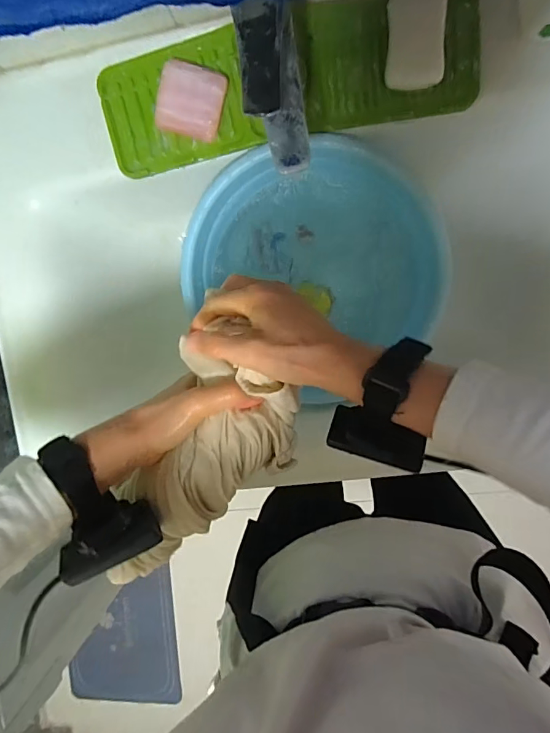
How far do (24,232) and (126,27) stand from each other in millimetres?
248

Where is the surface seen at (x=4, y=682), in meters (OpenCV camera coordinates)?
(-0.321, 0.374, 0.538)

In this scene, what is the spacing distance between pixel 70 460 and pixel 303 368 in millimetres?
176

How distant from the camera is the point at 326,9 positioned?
16.82 inches

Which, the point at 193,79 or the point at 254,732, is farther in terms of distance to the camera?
the point at 193,79

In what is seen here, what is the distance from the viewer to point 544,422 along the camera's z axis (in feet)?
0.826

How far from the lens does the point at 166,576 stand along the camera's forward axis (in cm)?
141.8

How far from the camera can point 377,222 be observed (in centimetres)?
51.6

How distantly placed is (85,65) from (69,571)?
493 millimetres

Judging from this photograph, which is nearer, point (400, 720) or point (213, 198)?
point (400, 720)

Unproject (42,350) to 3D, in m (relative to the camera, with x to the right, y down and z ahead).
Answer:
(-0.280, -0.020, 0.533)

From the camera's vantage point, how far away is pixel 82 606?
0.671 m

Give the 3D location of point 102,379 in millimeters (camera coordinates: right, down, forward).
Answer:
(-223, 16, 578)

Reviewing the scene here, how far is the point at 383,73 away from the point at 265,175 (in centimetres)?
15.7

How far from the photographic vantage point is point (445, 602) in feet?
1.312

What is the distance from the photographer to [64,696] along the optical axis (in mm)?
1481

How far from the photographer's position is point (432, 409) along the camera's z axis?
27.6 cm

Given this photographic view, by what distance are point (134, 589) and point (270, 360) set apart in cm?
140.3

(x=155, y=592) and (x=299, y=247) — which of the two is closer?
(x=299, y=247)

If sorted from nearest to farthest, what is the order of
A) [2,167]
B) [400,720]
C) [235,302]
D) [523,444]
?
[400,720], [523,444], [235,302], [2,167]

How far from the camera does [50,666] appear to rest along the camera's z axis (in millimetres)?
621

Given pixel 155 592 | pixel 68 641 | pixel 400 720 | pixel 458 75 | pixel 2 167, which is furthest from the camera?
pixel 155 592

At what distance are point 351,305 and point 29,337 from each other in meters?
0.389
